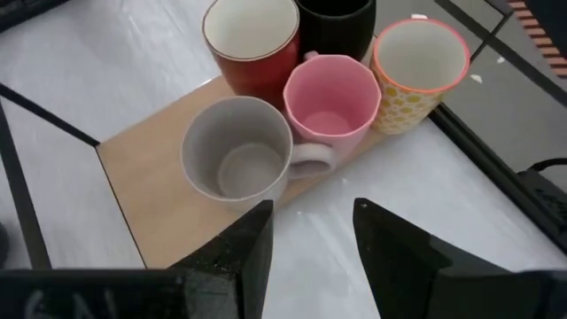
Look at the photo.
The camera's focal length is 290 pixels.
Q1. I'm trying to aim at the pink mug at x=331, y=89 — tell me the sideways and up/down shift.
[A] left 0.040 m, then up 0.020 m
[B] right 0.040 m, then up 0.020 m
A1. [B]

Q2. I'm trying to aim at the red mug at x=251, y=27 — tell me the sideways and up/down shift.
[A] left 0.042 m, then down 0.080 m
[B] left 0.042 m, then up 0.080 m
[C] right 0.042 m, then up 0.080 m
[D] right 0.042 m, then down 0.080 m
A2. [B]

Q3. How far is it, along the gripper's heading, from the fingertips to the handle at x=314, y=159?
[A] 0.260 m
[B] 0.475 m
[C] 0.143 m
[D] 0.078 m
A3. [C]

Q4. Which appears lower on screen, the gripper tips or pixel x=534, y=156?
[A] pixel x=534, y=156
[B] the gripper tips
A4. [B]

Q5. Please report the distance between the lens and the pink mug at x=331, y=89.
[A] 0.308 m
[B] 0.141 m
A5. [A]

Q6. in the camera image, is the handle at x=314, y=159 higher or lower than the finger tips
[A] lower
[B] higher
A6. [B]

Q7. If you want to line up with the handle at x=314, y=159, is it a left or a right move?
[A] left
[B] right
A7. [B]

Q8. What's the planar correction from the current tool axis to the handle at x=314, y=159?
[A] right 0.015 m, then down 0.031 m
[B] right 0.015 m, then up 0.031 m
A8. [A]

